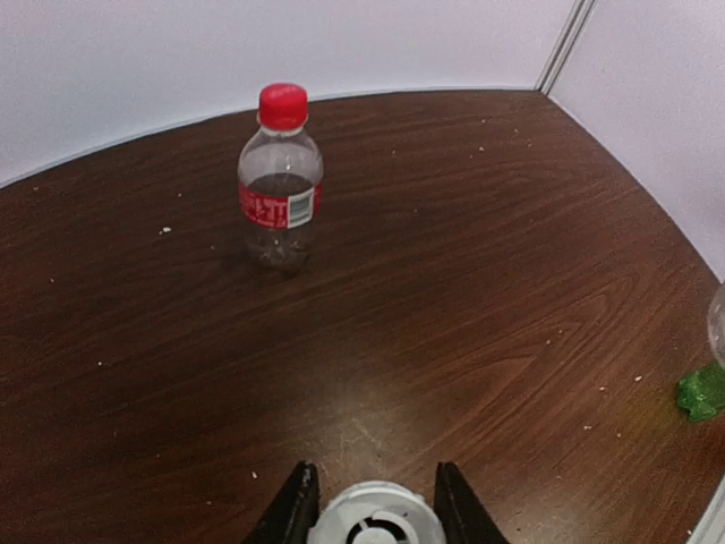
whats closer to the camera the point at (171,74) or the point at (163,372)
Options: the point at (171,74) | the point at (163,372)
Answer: the point at (163,372)
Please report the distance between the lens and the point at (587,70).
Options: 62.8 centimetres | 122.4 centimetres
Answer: 62.8 centimetres
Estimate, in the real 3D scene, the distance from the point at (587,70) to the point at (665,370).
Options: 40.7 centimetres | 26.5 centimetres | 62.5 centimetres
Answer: 62.5 centimetres
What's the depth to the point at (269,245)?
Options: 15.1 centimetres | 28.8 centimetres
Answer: 28.8 centimetres
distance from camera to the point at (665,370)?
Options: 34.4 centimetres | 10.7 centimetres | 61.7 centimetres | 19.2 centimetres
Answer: 34.4 centimetres
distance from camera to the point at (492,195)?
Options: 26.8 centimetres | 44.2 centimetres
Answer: 44.2 centimetres
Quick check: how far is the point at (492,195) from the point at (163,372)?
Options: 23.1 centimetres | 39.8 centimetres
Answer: 39.8 centimetres
